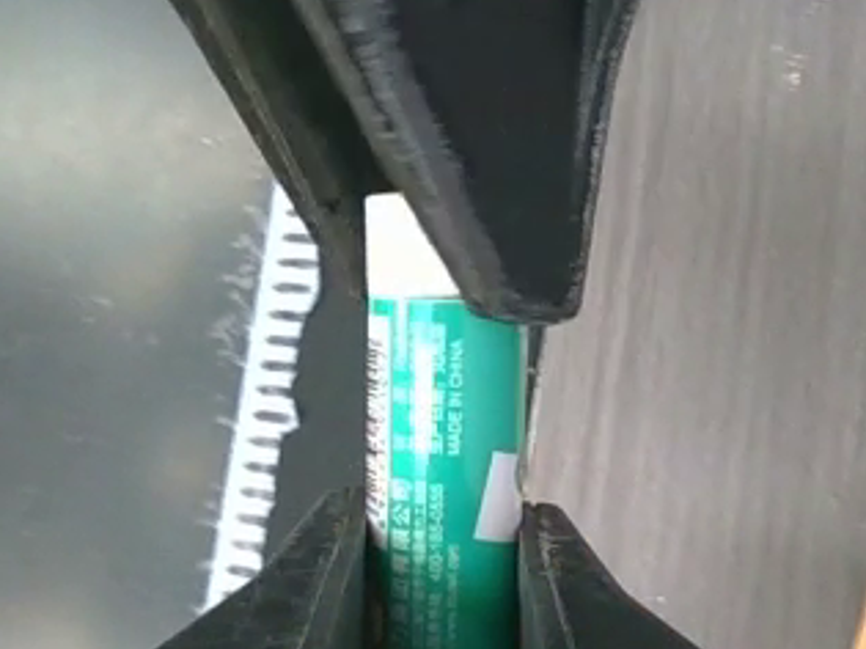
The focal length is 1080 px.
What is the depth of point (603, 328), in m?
0.413
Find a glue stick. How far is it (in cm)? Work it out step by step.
Position in the image: (443, 364)
Edge pixels: (369, 512), (518, 512)
Size in pixels = 518 - 369 = 149 px
Actual size ≈ 1.8 cm
Depth = focal length * actual size / size in pixels = 1080 * 1.8 / 149 = 13.0 cm
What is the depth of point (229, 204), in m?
0.474
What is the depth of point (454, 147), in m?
0.108
